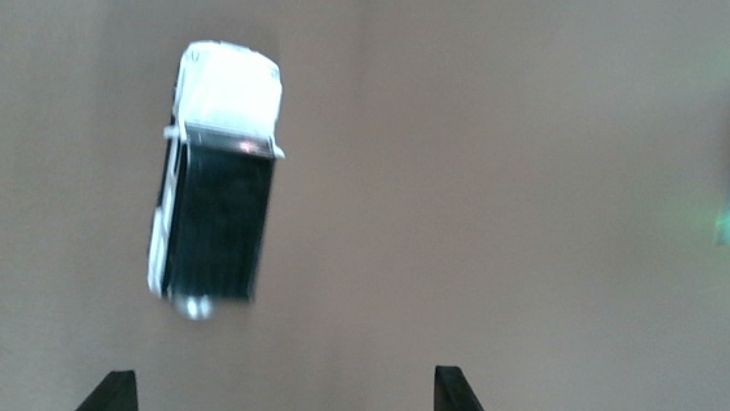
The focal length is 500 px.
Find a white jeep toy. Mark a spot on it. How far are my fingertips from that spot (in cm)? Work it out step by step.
Where the fingertips would meet: at (288, 378), depth ~ 16.4 cm
White jeep toy: at (218, 189), depth ~ 21.8 cm
Forward = object depth - fingertip depth = 21.8 - 16.4 = 5.4 cm
Right of the fingertips ~ -3.4 cm
Down from the fingertips ~ -6.2 cm
Distance = sqrt(forward**2 + right**2 + down**2) = sqrt(5.4**2 + (-3.4)**2 + (-6.2)**2) = 8.9 cm
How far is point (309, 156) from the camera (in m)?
0.29
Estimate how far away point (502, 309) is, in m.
0.35
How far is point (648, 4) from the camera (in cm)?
37.5
